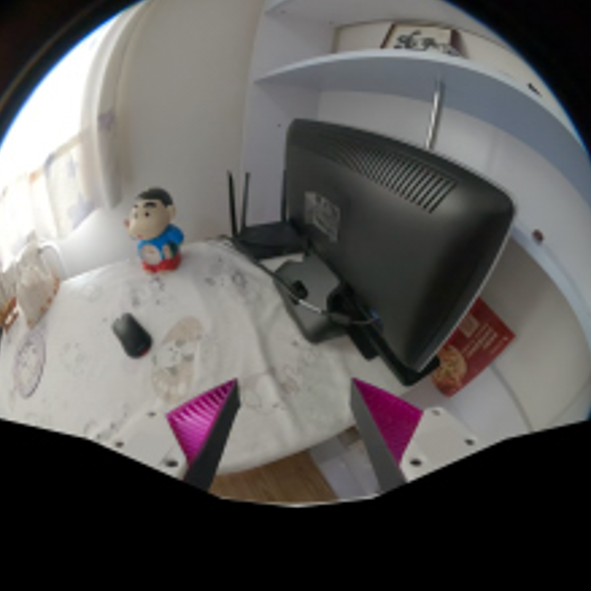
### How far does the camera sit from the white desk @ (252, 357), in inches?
Approximately 17.1 in.

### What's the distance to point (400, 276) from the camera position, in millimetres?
About 288 mm from the camera.

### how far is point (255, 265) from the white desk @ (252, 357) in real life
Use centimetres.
About 28.3 cm, straight-line.

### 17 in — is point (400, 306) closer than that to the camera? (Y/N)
Y

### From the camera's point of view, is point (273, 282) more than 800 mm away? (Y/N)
N

